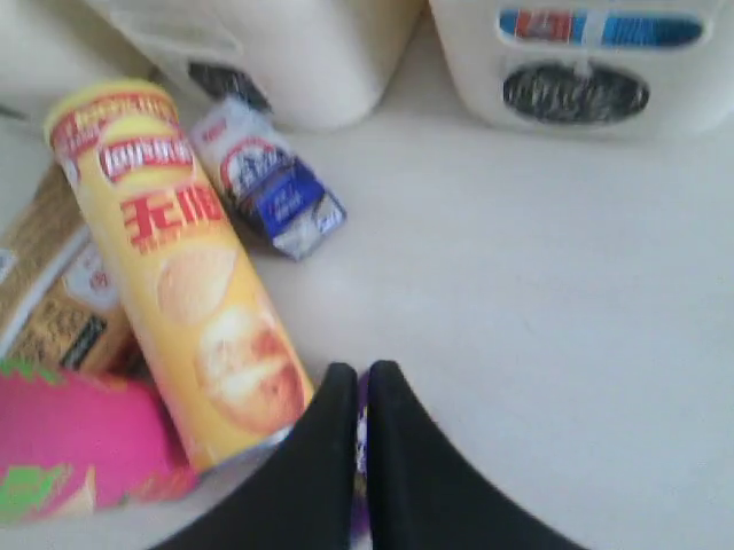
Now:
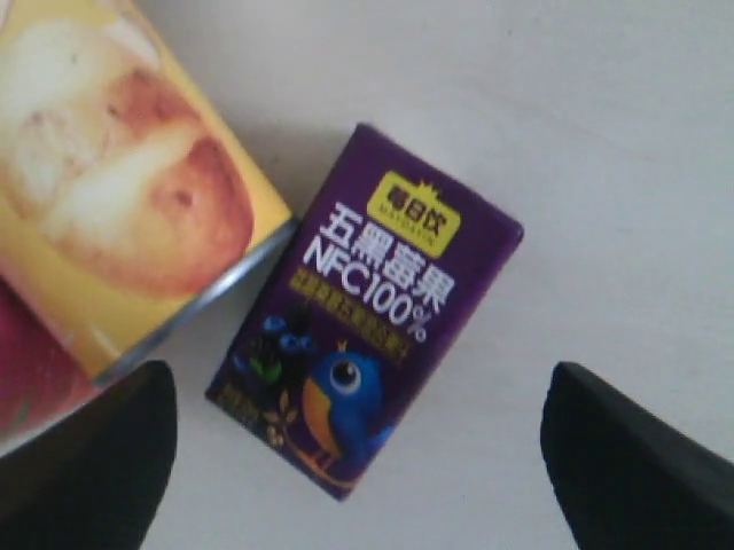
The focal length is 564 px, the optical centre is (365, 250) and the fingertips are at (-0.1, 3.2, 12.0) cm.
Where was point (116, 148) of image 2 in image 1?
[250, 363]
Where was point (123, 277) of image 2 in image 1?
[237, 421]
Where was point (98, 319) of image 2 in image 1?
[214, 441]
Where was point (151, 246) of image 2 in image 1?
[255, 408]
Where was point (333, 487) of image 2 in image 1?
out of view
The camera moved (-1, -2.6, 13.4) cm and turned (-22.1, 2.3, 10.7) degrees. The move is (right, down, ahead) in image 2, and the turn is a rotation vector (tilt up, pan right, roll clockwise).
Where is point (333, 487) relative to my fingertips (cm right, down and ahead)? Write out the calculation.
In image 1: out of view, so can't triangulate
Depth ≈ 15.4 cm
Right of the camera = (x - centre x) * depth / focal length = (333 - 365) * 15.4 / 564 = -0.9 cm
Down from the camera = (y - centre y) * depth / focal length = (487 - 250) * 15.4 / 564 = 6.5 cm
Offset = (right, down, depth) - fingertips = (-0.9, 6.5, 15.4) - (-0.1, 3.2, 12.0) = (-0.8, 3.3, 3.4) cm
If I closed now, would that point be between the fingertips? no
